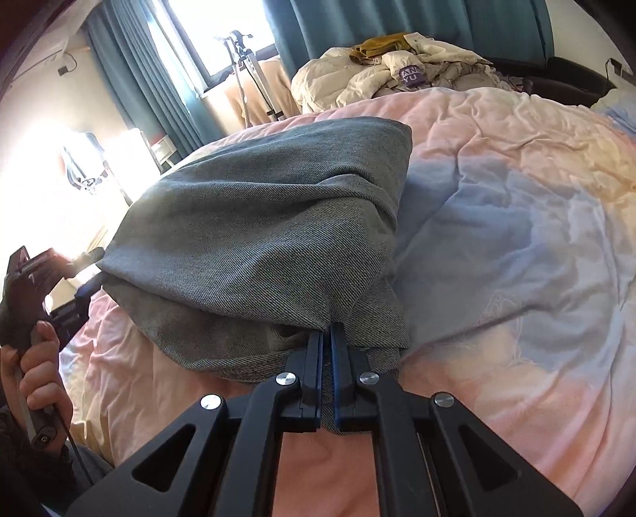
is the bed located at 517,239 nearer to camera compared to the jeans located at 258,239
Write 1 for yes and 0 for no. Answer: 0
From the camera, how far is point 152,332 (m)? Round it. Digits only. Answer: 0.14
Of point 509,284 and point 517,331, which lies nearer to the camera? Answer: point 517,331
